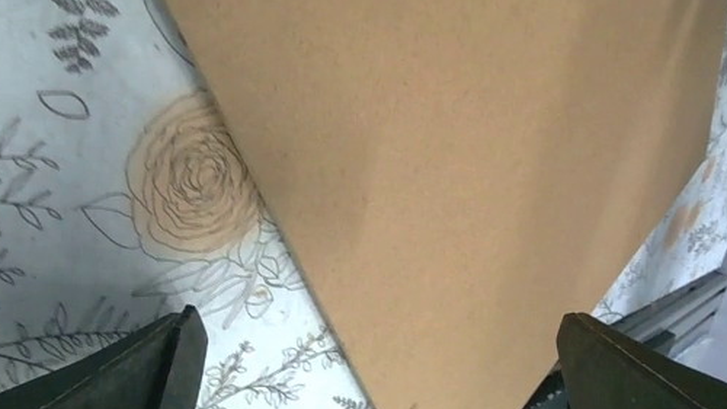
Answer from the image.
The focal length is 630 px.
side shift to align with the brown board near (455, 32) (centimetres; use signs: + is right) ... +2.2
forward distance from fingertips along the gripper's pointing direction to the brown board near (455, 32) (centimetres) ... 8.6
